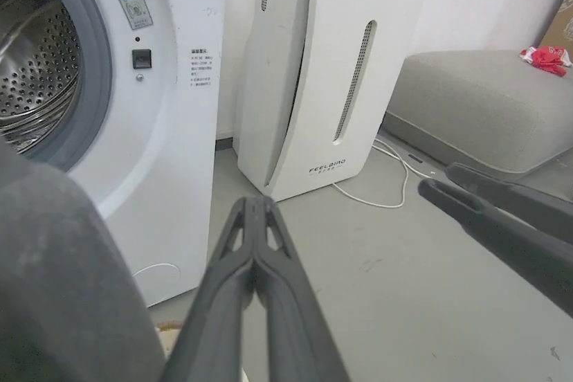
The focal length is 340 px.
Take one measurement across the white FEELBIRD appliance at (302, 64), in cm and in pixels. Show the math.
Physical span ≈ 40.6 cm
Opposite edges: (245, 55), (396, 79)
Span in pixels = √((396 - 245)² + (79 - 55)²) = 153 px
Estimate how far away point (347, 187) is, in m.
1.090
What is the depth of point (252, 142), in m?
0.986
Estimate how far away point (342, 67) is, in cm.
75.7
